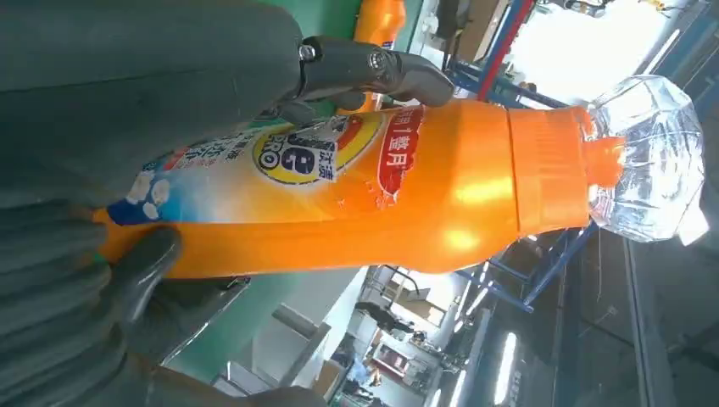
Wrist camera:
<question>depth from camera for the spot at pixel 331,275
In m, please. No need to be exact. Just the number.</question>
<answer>1.67</answer>
